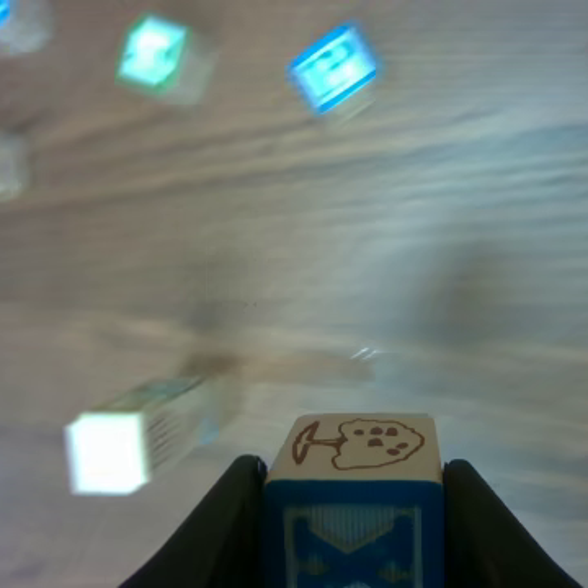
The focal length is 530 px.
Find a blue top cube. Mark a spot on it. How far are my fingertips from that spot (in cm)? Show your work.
Where the fingertips would meet: pixel (369, 486), depth: about 9.5 cm
Blue top cube: pixel (334, 71), depth: about 24.5 cm
Forward = object depth - fingertip depth = 24.5 - 9.5 = 15.0 cm
Right of the fingertips: about -1.7 cm
Down from the fingertips: about -13.7 cm
Total distance = sqrt(forward^2 + right^2 + down^2) = sqrt(15.0^2 + (-1.7)^2 + (-13.7)^2) = 20.4 cm
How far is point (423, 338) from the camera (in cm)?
28.1
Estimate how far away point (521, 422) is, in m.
0.275
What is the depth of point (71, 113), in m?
0.307
